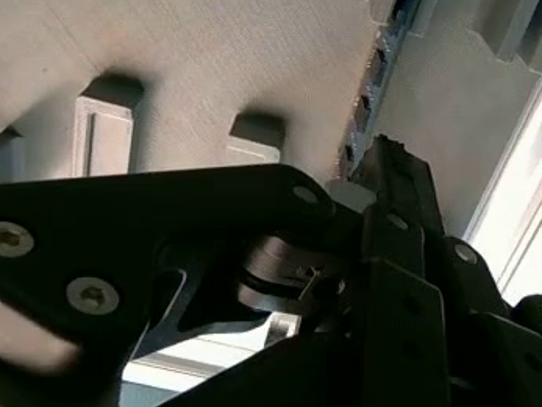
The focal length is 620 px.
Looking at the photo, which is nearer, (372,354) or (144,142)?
(372,354)

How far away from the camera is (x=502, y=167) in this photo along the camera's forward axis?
0.211 metres

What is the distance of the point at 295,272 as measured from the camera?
0.113 meters

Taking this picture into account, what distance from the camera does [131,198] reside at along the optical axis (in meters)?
0.100

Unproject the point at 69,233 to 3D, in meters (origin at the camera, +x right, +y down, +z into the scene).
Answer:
(-0.027, 0.004, 0.089)

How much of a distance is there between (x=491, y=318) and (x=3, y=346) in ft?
0.234

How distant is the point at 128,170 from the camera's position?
0.218 m

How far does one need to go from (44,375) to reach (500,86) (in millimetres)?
164

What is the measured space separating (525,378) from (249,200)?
0.178 feet

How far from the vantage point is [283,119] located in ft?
0.678

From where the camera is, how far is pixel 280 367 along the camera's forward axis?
83mm

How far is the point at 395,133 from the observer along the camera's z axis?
0.205 meters

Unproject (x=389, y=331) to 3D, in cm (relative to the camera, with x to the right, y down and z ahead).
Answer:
(1.7, 1.8, 8.8)

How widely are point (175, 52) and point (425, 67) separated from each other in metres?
0.078

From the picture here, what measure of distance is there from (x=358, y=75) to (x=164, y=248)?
120mm

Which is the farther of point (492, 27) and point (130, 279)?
point (492, 27)

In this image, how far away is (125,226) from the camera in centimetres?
9.4

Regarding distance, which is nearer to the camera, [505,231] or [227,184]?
[227,184]

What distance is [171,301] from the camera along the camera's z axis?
0.341 ft

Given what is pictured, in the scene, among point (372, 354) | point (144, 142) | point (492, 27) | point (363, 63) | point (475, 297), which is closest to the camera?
point (372, 354)

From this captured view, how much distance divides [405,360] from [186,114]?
5.70 inches

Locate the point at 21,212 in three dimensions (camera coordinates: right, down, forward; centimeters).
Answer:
(-3.4, 0.1, 8.9)

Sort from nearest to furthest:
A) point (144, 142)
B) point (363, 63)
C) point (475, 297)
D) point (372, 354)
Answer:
point (372, 354)
point (475, 297)
point (363, 63)
point (144, 142)
